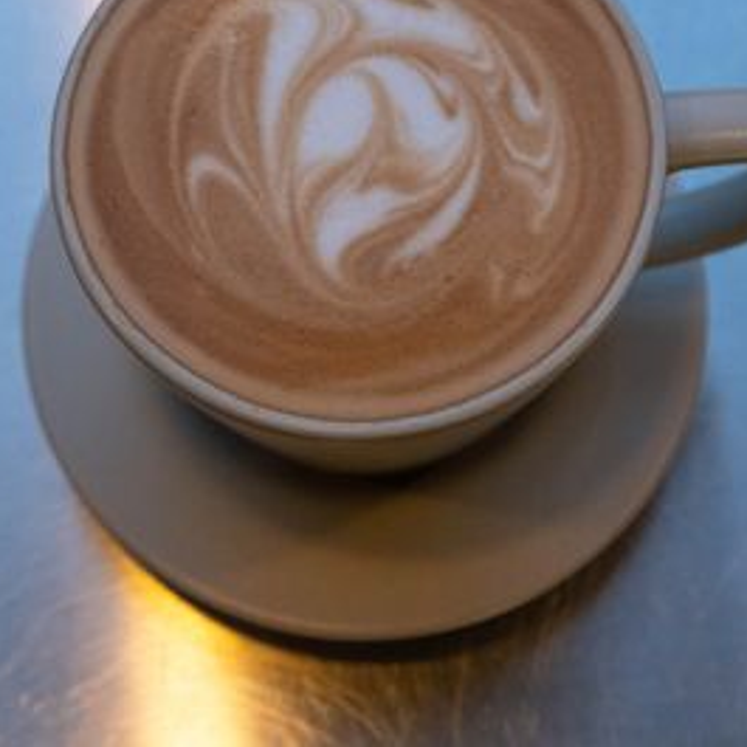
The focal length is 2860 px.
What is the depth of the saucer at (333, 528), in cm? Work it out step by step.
Edges: (20, 336), (698, 400)
Actual span ~ 11.7 cm
Span in pixels = sqrt((698 - 20)**2 + (400 - 336)**2) = 681 px
Depth = focal length * actual span / span in pixels = 2860 * 11.7 / 681 = 49.1 cm
